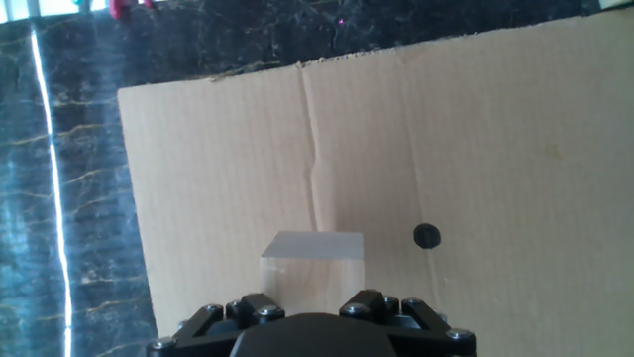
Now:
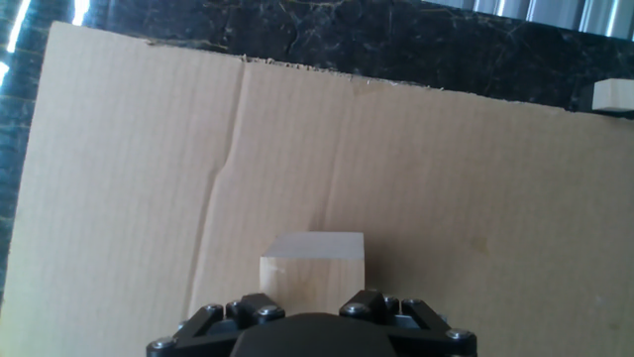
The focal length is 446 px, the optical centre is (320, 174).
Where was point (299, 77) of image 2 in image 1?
[351, 65]
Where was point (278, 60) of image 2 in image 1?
[328, 57]
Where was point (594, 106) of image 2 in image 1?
[603, 6]
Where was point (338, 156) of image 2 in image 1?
[408, 120]
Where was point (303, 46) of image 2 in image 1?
[344, 37]
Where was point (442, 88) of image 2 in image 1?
[476, 32]
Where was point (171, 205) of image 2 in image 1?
[281, 213]
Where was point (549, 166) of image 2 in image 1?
[585, 67]
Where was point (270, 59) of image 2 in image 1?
[322, 58]
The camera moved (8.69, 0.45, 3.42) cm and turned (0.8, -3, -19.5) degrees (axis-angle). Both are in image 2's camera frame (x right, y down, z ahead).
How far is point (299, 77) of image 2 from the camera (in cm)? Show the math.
Same point in image 1: (351, 65)
Lens distortion: small
Corrected for the turn = (351, 65) rotated by (-0.8, 3, 19.5) degrees = (408, 91)
Disparity in x = 408 - 299 = 109 px
Pixels from centre = 408 - 320 = 88 px
Depth = (focal length × move right - pixels from centre × move ahead) / disparity = (446 × 8.69 - 88 × 3.42) / 109 = (3875.74 - 300.96) / 109 = 3574.78 / 109 = 32.8 cm
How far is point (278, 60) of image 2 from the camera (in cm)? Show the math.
Same point in image 1: (328, 57)
Lens distortion: small
Corrected for the turn = (328, 57) rotated by (-0.8, 3, 19.5) degrees = (389, 76)
Disparity in x = 389 - 278 = 111 px
Pixels from centre = 389 - 320 = 69 px
Depth = (focal length × move right - pixels from centre × move ahead) / disparity = (446 × 8.69 - 69 × 3.42) / 111 = (3875.74 - 235.98) / 111 = 3639.76 / 111 = 32.8 cm
